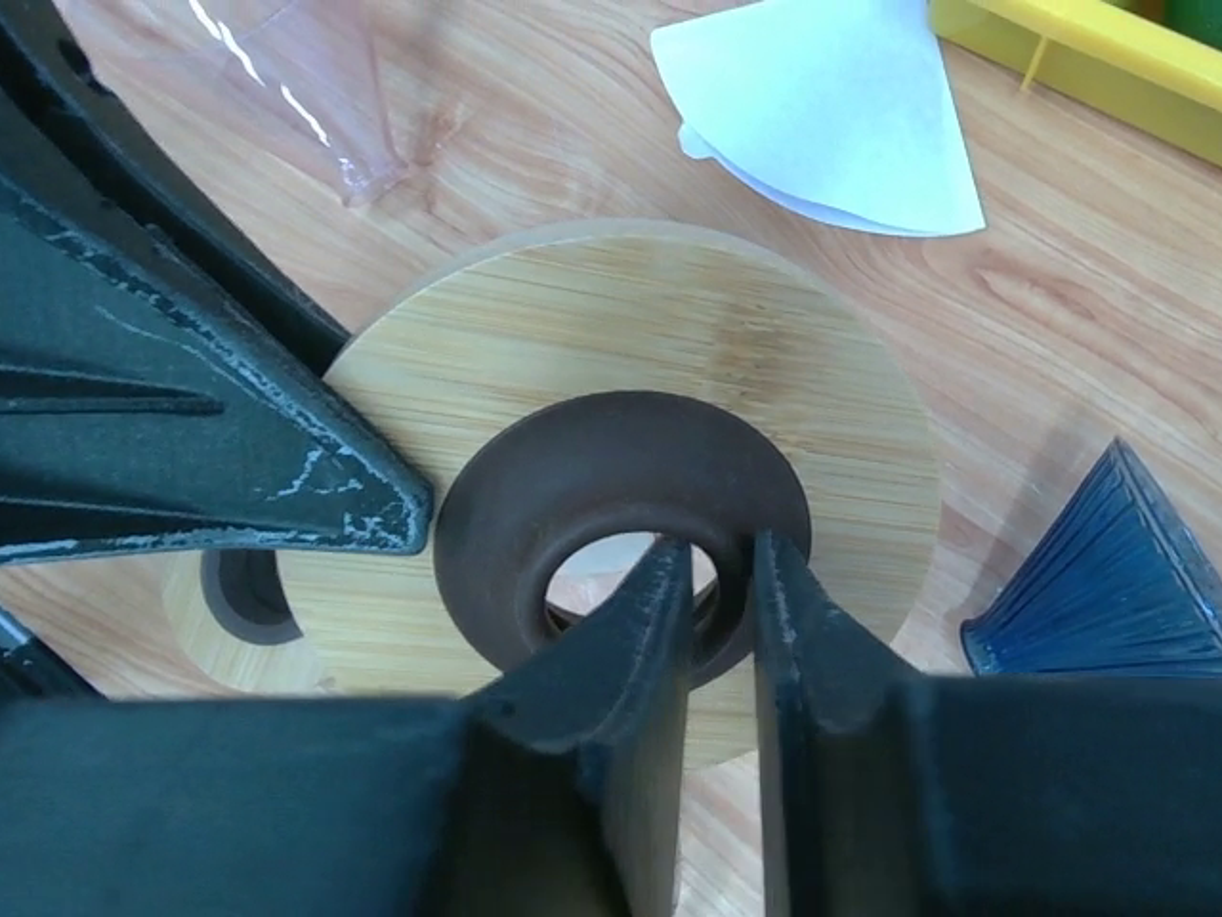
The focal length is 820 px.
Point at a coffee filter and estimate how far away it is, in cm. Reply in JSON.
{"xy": [827, 106], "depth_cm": 32.8}
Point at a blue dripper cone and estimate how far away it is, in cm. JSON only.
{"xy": [1114, 583], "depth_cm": 25.4}
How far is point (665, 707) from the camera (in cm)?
9.8
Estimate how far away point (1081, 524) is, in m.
0.27
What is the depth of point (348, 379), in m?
0.13
